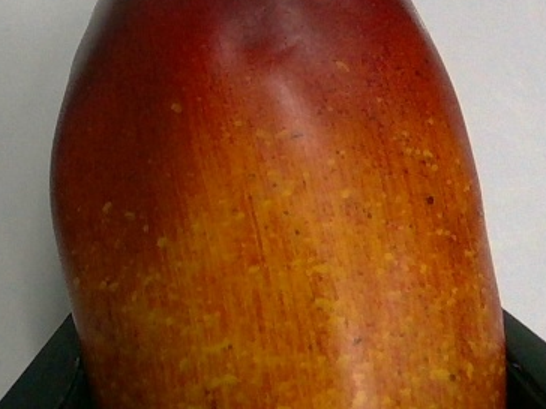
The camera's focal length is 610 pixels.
**Estimate the true distance between the spot at pixel x=131, y=200 and the dark red mango @ x=278, y=235.**
1.7 centimeters

**How far apart, point to point, are the spot at pixel x=102, y=35 and the spot at pixel x=401, y=342?**
5.2 centimeters

**How much distance separates the camera from the spot at pixel x=401, y=342?**
6.7 centimeters

**What's the distance to the dark red mango @ x=278, y=235 from the camera position?**
6.5 centimeters

**How far away does the spot at pixel x=246, y=197 sit from the point where this was shot?**
6.5 centimeters

**i need the depth for the spot at pixel x=102, y=35**
7.5 centimeters

**the spot at pixel x=437, y=135 further than 20 centimeters from cam**
no

